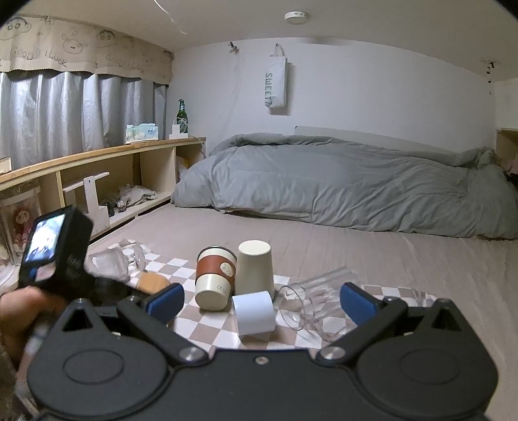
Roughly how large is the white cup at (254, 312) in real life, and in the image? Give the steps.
Actual size ≈ 5.5 cm
Opposite edges: (235, 316), (274, 310)
Size in the image = √((274 − 235)² + (316 − 310)²) = 39 px
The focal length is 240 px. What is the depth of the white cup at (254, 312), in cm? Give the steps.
Depth = focal length × actual size / size in the image = 240 × 5.5 / 39 = 33.8 cm
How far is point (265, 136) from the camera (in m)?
1.26
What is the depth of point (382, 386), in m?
0.04
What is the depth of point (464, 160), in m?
1.02
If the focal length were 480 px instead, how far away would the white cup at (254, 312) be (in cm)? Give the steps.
Depth = focal length × actual size / size in the image = 480 × 5.5 / 39 = 67.7 cm
